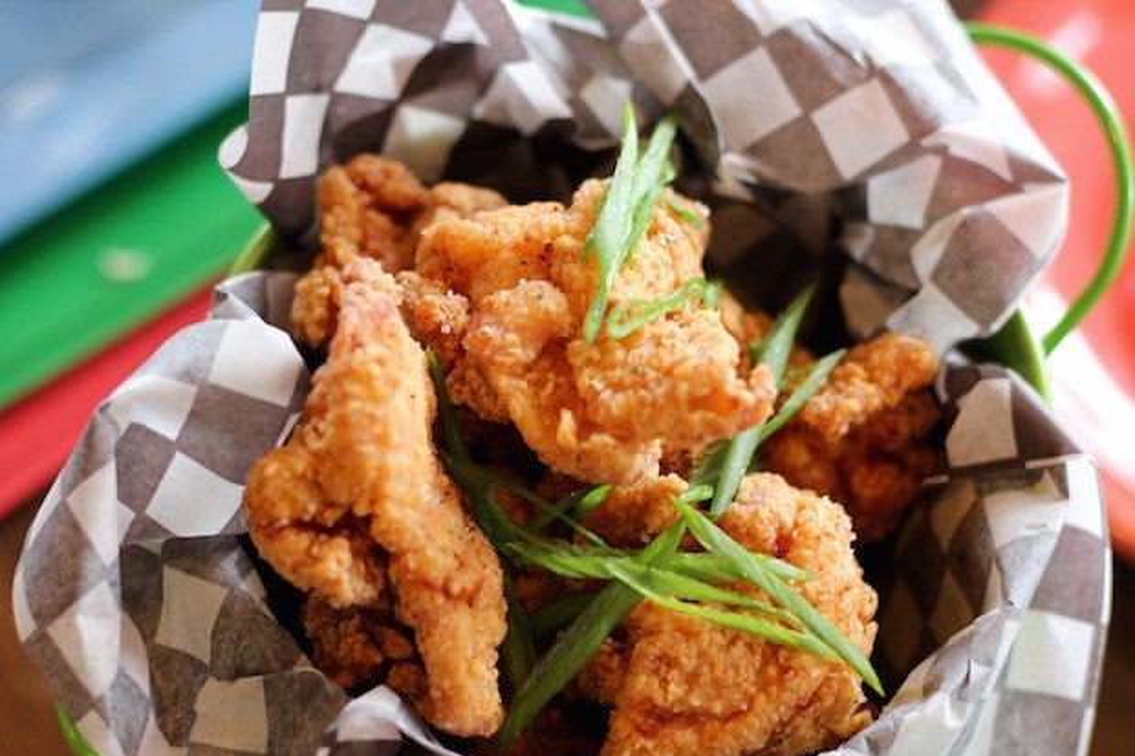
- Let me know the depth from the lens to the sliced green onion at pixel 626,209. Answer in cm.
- 40.5 cm
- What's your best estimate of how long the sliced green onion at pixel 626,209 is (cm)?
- 4.5 cm
